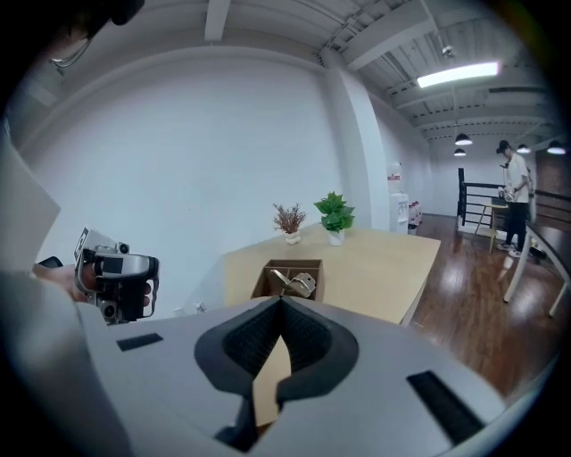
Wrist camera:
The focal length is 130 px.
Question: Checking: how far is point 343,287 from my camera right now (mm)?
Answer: 416 mm

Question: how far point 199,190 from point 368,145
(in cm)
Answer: 170.6 cm

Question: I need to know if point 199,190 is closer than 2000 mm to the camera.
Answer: Yes

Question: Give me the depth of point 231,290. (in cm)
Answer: 53.2 cm

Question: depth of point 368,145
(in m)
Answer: 1.198 m

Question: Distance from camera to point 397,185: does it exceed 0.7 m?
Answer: Yes

